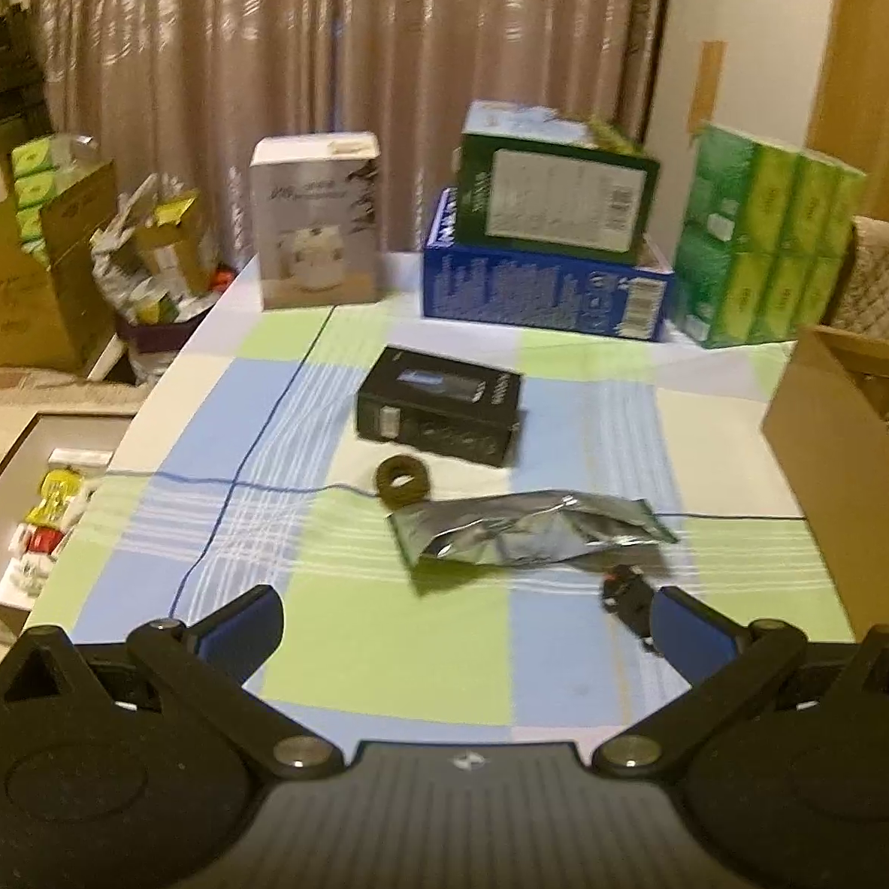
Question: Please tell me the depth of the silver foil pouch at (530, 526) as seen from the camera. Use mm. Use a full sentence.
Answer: The camera is separated from the silver foil pouch at (530, 526) by 361 mm.

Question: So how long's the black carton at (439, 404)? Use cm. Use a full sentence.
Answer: Judging from the image, the black carton at (439, 404) is about 12.8 cm long.

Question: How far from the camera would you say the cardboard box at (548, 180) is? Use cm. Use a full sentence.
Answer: The cardboard box at (548, 180) is at a depth of 50.8 cm.

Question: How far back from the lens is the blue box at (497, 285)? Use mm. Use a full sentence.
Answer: The blue box at (497, 285) has a depth from the camera of 588 mm.

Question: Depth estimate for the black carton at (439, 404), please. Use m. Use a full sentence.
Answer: The depth of the black carton at (439, 404) is 0.435 m.

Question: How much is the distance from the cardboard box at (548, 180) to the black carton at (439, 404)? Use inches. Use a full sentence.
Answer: Going straight from the cardboard box at (548, 180) to the black carton at (439, 404) covers 10.4 in.

